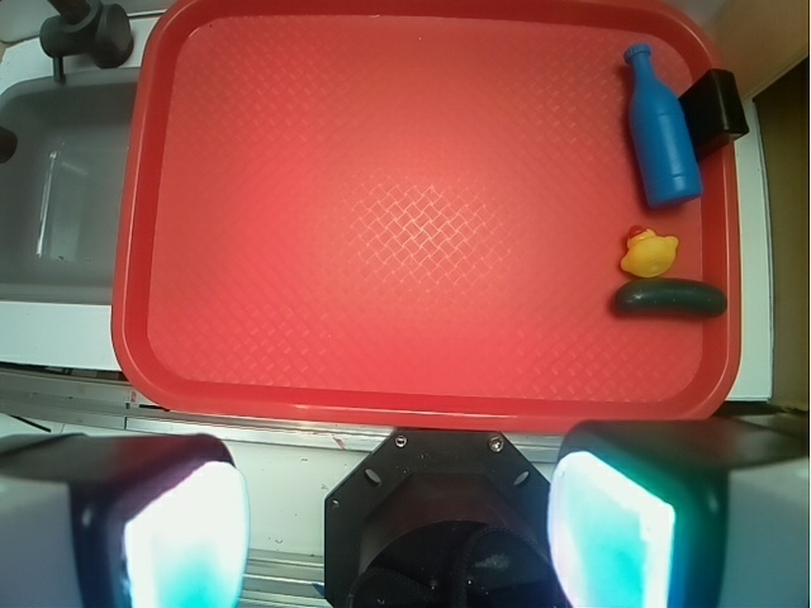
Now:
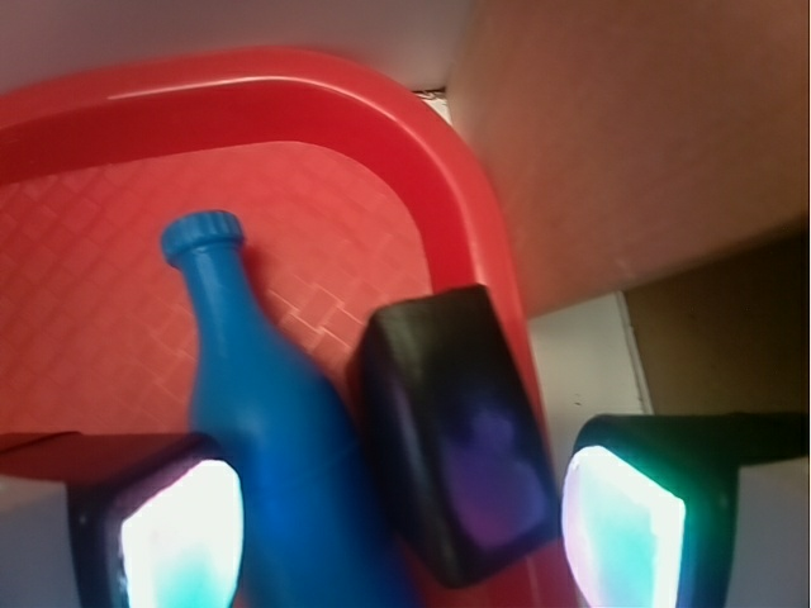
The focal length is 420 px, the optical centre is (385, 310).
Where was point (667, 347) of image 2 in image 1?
[776, 138]
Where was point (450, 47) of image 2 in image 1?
[713, 17]
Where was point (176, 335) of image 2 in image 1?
[610, 87]
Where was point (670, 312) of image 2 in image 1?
[779, 124]
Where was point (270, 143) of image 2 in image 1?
[645, 34]
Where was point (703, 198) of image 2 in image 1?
[782, 54]
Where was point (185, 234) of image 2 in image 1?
[641, 48]
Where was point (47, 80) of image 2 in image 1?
out of view
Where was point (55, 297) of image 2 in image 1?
[571, 64]
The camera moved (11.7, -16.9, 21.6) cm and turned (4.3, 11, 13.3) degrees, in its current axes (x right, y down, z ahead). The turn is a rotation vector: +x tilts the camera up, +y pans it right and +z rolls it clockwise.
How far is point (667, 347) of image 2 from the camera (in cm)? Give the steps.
In image 1: (776, 138)
Lens distortion: too large to triangulate
Estimated depth ≈ 11.2 cm
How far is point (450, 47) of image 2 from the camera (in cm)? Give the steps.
In image 1: (713, 17)
Lens distortion: too large to triangulate
Estimated depth ≈ 11.6 cm
